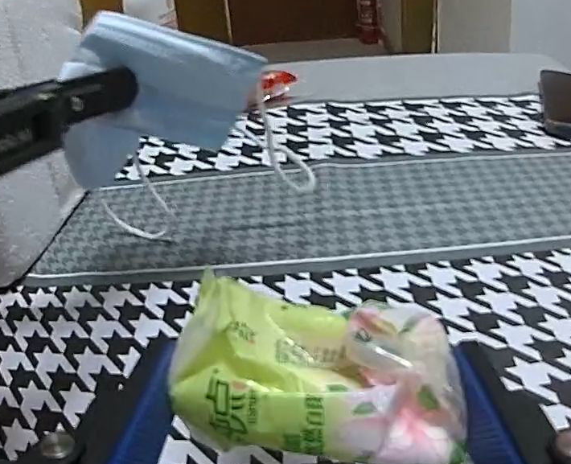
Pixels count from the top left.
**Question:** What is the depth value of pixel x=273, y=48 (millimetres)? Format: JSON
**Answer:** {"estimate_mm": 3627}

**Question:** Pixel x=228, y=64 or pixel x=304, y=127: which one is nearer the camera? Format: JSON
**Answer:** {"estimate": "pixel x=228, y=64"}

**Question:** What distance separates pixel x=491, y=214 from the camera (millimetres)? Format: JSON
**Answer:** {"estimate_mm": 278}

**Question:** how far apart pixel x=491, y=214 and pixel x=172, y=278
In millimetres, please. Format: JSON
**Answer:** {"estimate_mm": 189}

